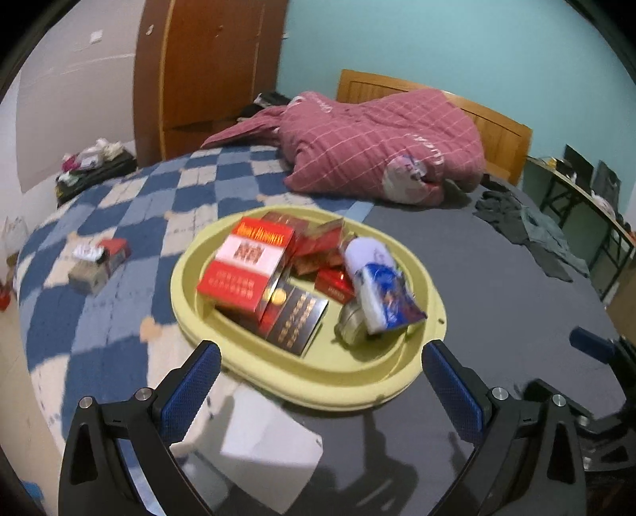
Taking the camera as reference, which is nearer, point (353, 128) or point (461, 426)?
point (461, 426)

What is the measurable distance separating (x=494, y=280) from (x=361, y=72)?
179.5cm

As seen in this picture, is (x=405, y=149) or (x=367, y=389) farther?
(x=405, y=149)

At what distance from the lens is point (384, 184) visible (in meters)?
0.50

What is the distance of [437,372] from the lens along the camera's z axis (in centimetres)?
8.7

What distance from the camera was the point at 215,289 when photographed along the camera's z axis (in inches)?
8.57

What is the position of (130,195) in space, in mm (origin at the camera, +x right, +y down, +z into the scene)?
(-443, -180, 421)

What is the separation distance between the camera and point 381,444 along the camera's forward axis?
0.549 feet

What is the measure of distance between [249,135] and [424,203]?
0.65m

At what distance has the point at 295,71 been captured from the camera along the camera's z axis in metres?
1.52

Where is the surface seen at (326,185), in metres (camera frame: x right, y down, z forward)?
(0.008, -0.187, 0.504)

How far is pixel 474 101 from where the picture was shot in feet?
3.82

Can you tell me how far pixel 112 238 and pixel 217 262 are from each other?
0.872ft

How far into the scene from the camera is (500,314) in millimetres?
308

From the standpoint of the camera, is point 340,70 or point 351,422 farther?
point 340,70

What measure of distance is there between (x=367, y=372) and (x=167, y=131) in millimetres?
1517

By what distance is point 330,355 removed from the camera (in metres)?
0.23

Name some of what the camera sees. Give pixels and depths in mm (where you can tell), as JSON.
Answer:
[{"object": "blue snack bag", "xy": [388, 299], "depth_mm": 218}, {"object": "white sheet", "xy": [254, 440], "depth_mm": 156}, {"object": "white pouch", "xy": [367, 253], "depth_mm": 262}, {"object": "big Double Happiness carton", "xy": [246, 266], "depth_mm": 232}, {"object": "pink quilt", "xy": [381, 143], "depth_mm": 469}, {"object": "yellow basin", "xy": [318, 381]}]
